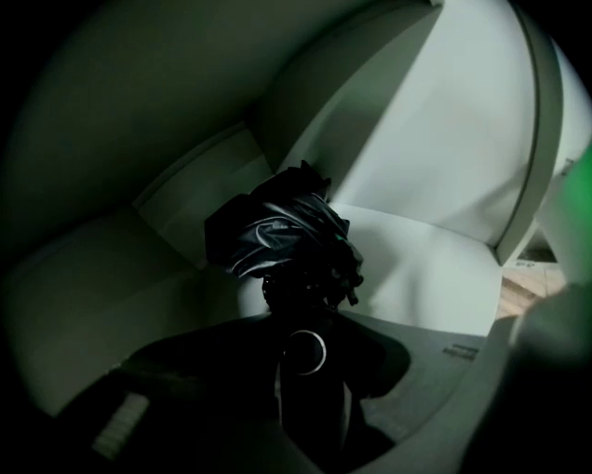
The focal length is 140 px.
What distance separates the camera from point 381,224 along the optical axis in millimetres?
154

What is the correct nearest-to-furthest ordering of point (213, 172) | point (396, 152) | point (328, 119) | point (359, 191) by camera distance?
point (396, 152), point (328, 119), point (359, 191), point (213, 172)

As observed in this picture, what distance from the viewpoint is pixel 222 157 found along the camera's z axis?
243mm

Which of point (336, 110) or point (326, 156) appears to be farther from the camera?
point (326, 156)

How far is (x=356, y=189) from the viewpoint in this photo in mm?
177

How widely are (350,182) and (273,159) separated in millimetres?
178

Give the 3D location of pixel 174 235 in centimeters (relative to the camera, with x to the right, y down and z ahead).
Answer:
(-24.4, -0.4, 23.2)

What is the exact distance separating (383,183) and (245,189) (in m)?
0.26

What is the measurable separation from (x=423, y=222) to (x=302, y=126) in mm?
196

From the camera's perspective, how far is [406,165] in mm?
105

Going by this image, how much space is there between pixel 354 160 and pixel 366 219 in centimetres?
7.6

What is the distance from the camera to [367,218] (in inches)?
6.76

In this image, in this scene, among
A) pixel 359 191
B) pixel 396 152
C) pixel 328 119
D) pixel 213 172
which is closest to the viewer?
pixel 396 152

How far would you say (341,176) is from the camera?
18.2 centimetres

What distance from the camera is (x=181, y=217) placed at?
233 mm

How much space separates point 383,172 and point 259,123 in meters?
0.23

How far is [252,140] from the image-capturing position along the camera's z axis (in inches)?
10.18

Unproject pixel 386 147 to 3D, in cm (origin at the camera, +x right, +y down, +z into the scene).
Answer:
(8.7, -8.7, 10.8)

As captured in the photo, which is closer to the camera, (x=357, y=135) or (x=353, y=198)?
(x=357, y=135)

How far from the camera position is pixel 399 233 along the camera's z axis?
13.4 centimetres

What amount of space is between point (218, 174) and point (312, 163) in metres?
0.19

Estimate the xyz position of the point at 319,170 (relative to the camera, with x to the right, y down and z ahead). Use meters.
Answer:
(0.037, -0.104, 0.206)

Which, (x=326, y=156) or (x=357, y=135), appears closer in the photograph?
(x=357, y=135)
